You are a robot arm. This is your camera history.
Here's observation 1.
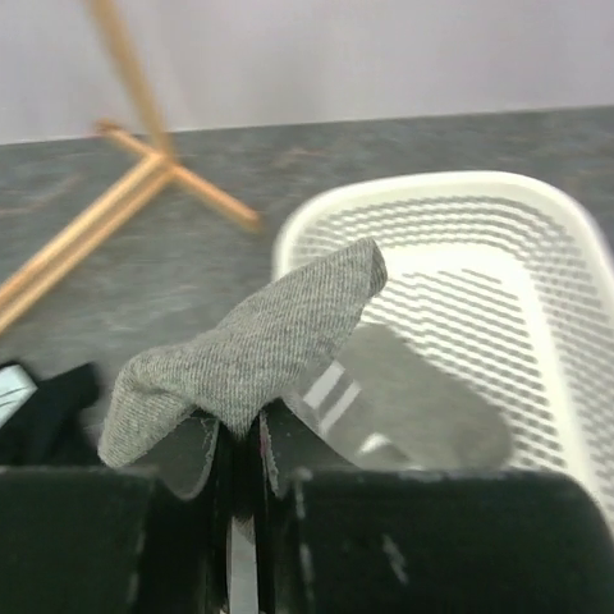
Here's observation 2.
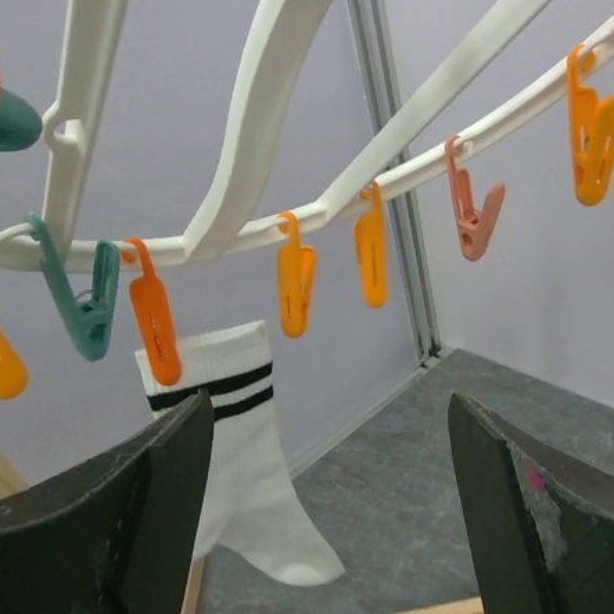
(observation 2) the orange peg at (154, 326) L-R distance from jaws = left by 9.2 cm
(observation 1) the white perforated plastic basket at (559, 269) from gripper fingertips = 36.0 cm
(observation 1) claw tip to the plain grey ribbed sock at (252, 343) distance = 4.2 cm
